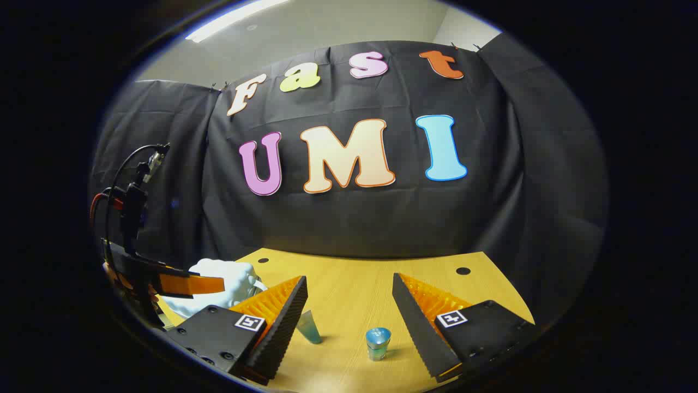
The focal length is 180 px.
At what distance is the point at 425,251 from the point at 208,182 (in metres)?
1.280

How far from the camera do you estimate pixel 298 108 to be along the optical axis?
2.240ft

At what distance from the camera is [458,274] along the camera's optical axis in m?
0.468

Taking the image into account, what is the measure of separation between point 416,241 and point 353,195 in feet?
1.073

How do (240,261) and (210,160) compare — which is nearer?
(240,261)

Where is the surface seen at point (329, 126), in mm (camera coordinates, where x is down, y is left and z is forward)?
(-361, 76, 663)

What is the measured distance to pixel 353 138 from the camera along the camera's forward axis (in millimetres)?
647

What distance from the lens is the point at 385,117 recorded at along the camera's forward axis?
613mm

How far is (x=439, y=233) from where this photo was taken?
2.016 ft

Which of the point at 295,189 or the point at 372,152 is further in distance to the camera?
the point at 295,189

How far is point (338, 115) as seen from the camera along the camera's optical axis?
0.651 m

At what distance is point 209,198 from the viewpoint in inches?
33.64

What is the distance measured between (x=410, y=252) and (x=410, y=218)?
167mm

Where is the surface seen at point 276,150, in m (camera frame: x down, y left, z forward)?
(-0.263, 0.317, 0.696)

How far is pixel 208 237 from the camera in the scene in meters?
0.858

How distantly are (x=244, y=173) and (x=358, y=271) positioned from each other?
0.743m

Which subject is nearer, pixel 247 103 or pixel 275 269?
pixel 275 269

